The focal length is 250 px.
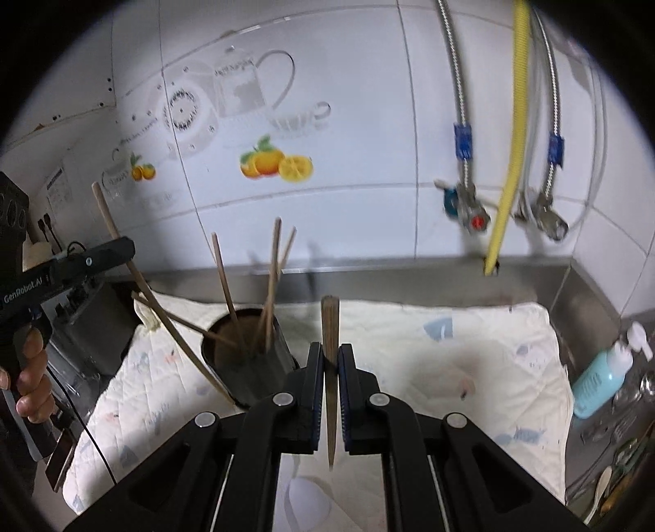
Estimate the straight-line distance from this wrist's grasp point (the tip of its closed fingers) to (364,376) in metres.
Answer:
0.04

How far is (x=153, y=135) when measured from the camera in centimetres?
27.0

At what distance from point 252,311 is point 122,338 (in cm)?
36.8

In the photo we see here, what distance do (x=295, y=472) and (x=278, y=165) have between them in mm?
385

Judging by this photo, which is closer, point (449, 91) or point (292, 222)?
point (449, 91)

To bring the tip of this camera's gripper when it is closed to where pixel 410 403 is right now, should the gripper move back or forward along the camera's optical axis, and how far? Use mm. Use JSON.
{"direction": "forward", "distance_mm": 158}

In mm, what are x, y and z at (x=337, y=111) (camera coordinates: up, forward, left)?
(204, 249, -10)

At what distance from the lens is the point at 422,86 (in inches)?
8.38

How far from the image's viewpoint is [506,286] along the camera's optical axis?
0.34m

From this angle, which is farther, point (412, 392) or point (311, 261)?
point (311, 261)

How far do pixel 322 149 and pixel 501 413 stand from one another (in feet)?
1.35

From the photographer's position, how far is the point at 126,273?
45.9 centimetres

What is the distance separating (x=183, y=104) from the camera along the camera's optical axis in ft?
0.80

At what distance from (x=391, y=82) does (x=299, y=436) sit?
0.33m

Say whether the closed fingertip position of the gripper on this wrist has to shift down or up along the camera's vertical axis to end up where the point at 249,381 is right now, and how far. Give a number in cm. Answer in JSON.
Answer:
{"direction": "down", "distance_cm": 7.3}

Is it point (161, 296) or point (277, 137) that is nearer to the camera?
point (277, 137)

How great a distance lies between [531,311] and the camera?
1.071 ft

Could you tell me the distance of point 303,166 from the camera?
298 millimetres

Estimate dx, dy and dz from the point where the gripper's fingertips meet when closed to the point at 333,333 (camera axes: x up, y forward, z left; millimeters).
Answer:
(15, -22, -1)

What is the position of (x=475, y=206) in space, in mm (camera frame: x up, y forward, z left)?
(83, 234, -161)

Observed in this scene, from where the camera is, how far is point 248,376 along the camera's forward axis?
0.25m

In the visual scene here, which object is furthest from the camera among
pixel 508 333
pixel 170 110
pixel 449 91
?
pixel 508 333

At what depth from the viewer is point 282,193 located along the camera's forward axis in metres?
0.32

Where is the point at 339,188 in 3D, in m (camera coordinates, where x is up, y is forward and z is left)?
(0.123, 0.311, -0.013)

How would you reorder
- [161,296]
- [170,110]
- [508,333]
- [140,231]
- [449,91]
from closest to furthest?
[449,91] < [170,110] < [508,333] < [140,231] < [161,296]

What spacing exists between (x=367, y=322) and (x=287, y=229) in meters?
0.18

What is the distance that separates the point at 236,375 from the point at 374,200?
27.1 cm
